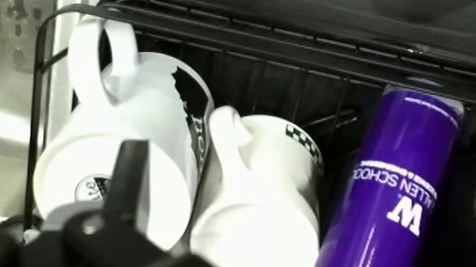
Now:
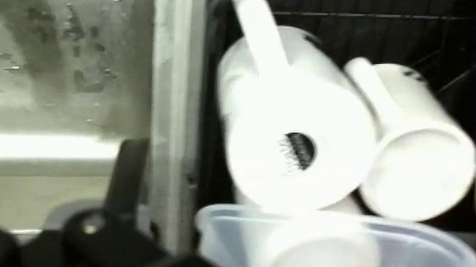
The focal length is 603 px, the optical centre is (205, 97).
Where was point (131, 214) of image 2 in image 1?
on the gripper
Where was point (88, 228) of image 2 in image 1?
on the gripper
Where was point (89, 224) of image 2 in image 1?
on the gripper
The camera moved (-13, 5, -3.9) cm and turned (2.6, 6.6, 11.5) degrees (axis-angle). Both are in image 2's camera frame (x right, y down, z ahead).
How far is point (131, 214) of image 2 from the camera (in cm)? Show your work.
In image 1: it moves with the camera, so can't triangulate
Depth by eye ~ 12.3 cm
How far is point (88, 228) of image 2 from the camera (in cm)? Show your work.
In image 1: it moves with the camera, so can't triangulate
Depth by eye ~ 11.1 cm
